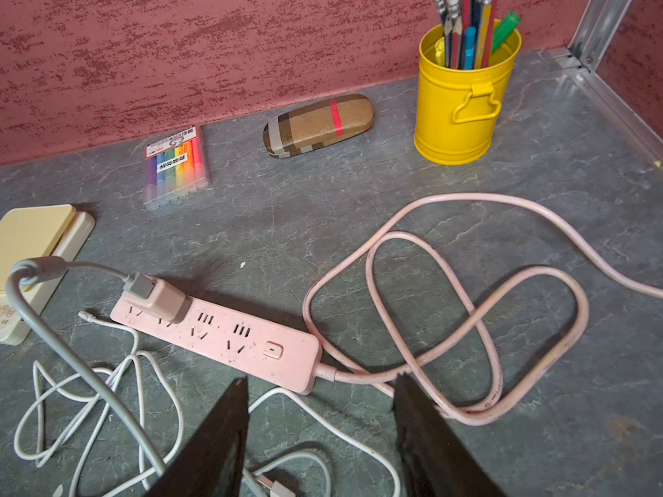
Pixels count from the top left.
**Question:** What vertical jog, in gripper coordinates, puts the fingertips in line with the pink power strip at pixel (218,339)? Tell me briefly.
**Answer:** Shift 4.8 in down.

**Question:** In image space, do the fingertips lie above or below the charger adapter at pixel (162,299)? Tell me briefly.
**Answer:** The fingertips appear below the charger adapter at pixel (162,299) in the photo.

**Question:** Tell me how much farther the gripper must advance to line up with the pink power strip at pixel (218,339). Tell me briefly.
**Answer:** 5.5 in in the pointing direction.

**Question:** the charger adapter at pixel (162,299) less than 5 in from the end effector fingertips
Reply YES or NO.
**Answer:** NO

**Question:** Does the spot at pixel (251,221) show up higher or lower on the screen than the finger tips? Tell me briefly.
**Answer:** The spot at pixel (251,221) is higher in the image.

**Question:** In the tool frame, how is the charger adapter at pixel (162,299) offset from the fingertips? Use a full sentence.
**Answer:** It's 5.5 in to the left, 3.4 in down and 5.8 in forward.

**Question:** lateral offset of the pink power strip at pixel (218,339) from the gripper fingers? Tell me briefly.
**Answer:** 3.7 in to the left, approximately.

